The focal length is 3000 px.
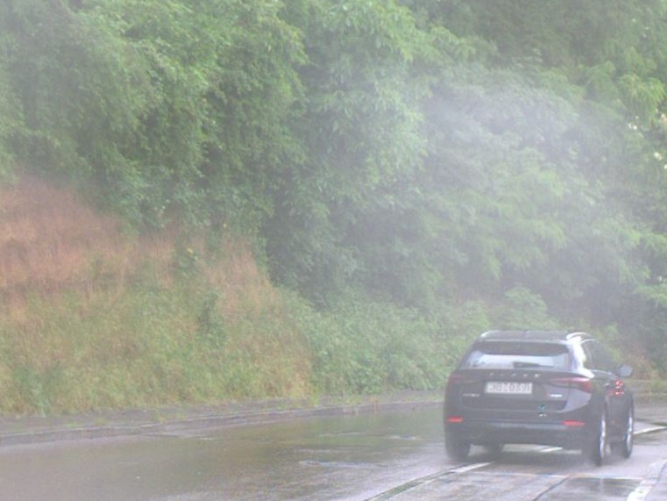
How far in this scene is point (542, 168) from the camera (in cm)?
6479

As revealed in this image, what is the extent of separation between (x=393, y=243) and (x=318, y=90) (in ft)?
22.2

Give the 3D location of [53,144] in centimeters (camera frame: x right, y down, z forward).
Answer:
(-395, -149, 4236)

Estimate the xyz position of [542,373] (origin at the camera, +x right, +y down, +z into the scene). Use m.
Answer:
(2.23, 1.31, 32.39)

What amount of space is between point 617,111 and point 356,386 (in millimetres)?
17762

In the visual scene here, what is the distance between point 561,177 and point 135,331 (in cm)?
2247

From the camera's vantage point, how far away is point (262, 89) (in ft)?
162

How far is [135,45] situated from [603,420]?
41.2 ft

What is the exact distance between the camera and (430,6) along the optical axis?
212ft

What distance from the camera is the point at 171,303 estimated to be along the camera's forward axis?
144 ft

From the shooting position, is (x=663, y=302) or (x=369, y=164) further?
(x=663, y=302)

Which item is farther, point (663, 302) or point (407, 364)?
point (663, 302)

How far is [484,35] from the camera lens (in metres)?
66.5

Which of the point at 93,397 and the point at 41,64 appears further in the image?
the point at 41,64

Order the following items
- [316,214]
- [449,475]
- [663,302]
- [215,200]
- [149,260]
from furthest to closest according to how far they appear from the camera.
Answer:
[663,302] > [316,214] > [215,200] > [149,260] > [449,475]

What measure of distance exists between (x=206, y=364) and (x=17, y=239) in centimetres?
562

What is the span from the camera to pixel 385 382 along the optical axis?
174 ft

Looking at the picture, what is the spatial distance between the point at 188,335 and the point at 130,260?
1448 millimetres

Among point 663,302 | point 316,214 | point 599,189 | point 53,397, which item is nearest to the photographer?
point 53,397

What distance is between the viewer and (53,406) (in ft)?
124

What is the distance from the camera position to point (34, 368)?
3821 cm

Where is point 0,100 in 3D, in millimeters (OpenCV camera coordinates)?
(-4425, -1981, 39775)

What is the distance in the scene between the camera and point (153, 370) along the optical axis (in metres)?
42.3
